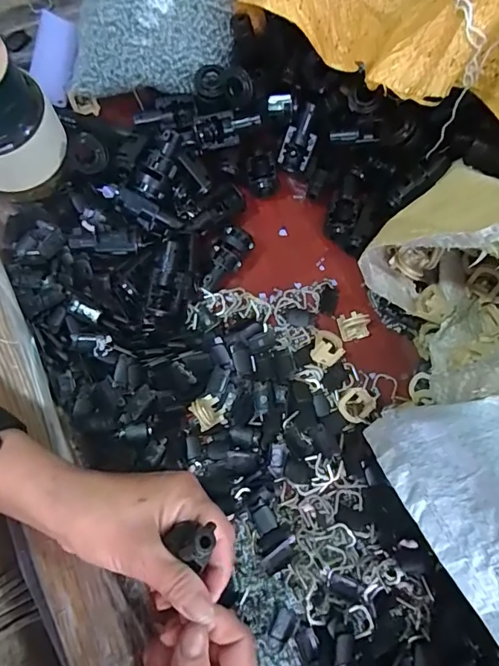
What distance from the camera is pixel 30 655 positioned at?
1.022ft

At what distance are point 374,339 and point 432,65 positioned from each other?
18.5 cm

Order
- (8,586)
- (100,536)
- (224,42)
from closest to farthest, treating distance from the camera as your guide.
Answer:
(100,536)
(8,586)
(224,42)

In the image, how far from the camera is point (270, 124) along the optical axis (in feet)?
1.187

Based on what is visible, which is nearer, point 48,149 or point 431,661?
point 431,661

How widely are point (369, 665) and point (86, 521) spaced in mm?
203

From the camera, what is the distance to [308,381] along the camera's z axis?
1.125 feet

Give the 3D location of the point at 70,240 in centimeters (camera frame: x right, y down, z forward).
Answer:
(-13.4, -6.9, 34.1)

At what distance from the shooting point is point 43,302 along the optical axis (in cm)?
32.8

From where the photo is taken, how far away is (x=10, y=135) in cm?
30.8

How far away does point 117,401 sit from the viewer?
0.325 metres

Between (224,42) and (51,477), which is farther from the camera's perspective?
(224,42)

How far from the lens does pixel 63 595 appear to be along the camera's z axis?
11.41 inches

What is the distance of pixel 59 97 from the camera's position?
1.233ft

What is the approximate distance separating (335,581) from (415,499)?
8.5cm

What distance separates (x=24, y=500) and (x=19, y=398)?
96mm

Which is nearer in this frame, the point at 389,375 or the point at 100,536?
the point at 100,536

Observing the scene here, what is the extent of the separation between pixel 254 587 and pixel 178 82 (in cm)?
37.5

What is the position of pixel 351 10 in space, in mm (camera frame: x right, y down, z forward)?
(72, -229, 323)

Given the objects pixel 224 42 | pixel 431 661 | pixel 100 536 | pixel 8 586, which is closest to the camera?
pixel 100 536

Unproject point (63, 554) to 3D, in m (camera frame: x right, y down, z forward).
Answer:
(-0.122, 0.145, 0.298)

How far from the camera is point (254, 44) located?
0.353 m

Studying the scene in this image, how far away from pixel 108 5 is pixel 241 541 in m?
0.383
